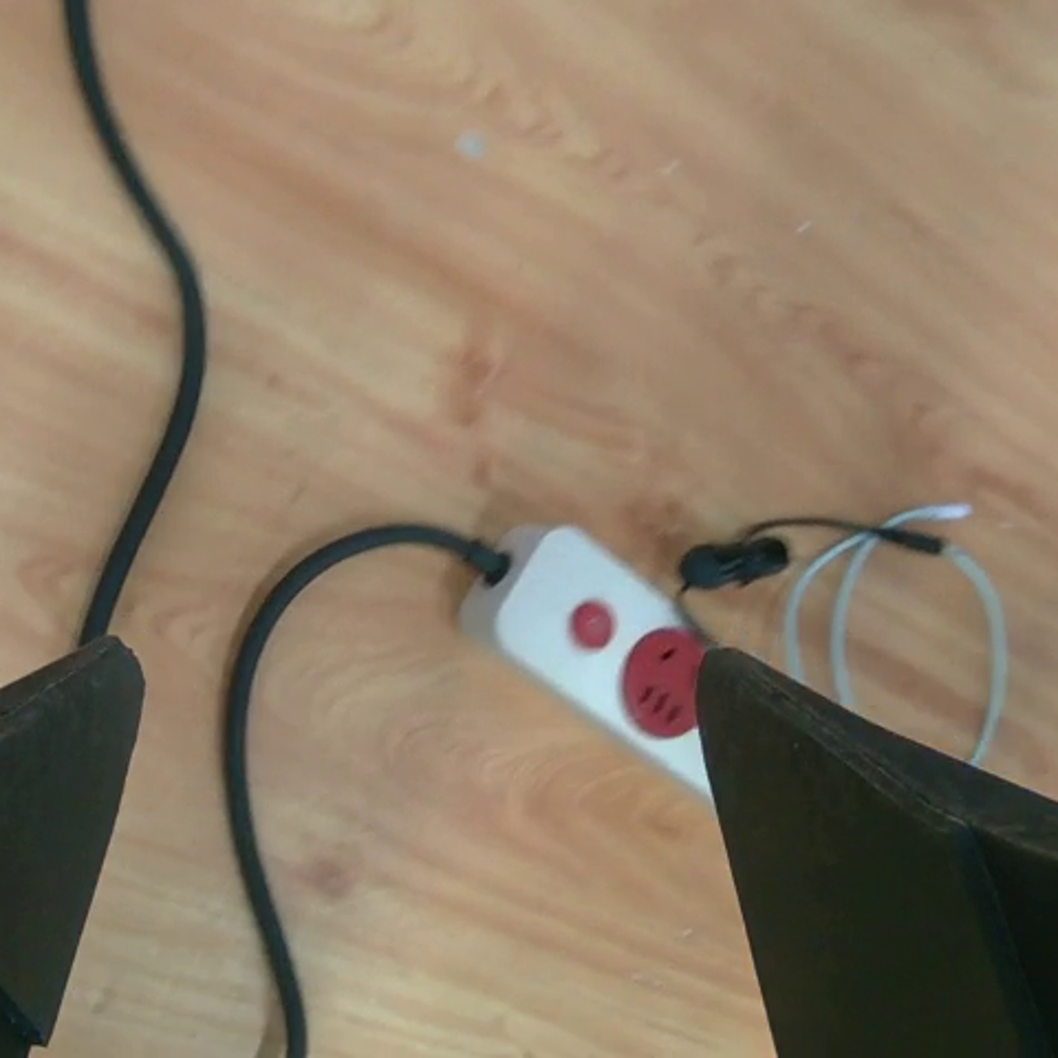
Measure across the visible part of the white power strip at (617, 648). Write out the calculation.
Actual size ≈ 4.8 cm
Endpoints: (576, 709), (657, 591)
Size in pixels = sqrt((657 - 576)^2 + (709 - 591)^2) = 143 px
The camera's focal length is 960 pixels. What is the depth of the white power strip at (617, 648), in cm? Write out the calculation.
Depth = focal length * actual size / size in pixels = 960 * 4.8 / 143 = 32.2 cm
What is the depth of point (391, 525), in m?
0.306
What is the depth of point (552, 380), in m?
0.336
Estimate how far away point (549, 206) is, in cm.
33.6
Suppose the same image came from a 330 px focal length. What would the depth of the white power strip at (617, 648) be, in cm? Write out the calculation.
Depth = focal length * actual size / size in pixels = 330 * 4.8 / 143 = 11.1 cm
